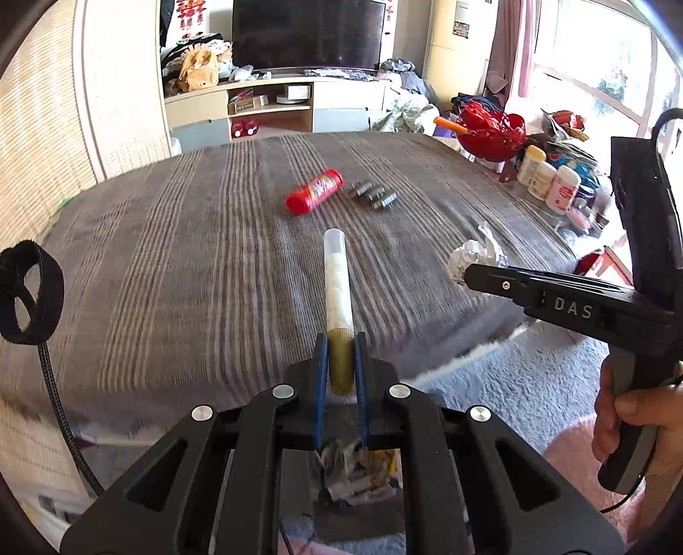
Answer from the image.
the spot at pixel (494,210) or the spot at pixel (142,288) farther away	The spot at pixel (494,210)
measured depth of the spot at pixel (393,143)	0.547 m
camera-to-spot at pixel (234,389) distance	0.181 m
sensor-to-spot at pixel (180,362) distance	0.176 m
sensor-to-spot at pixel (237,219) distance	0.305 m
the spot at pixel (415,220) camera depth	0.328 m
